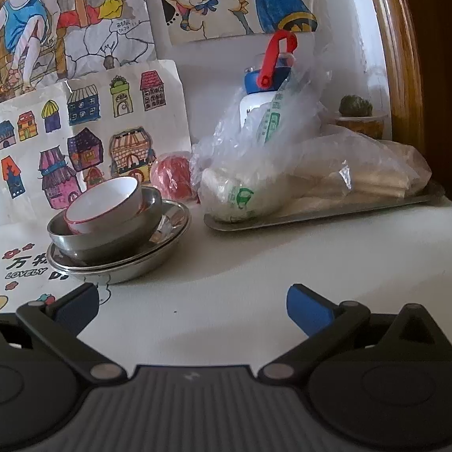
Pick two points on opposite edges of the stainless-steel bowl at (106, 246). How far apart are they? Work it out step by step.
Real span ≈ 11.4 cm
Edges: (55, 245), (162, 213)
Span in pixels = √((162 − 55)² + (245 − 213)²) = 112 px
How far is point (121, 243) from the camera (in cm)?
26.5
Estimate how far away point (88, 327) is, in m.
0.222
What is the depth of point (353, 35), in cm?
40.9
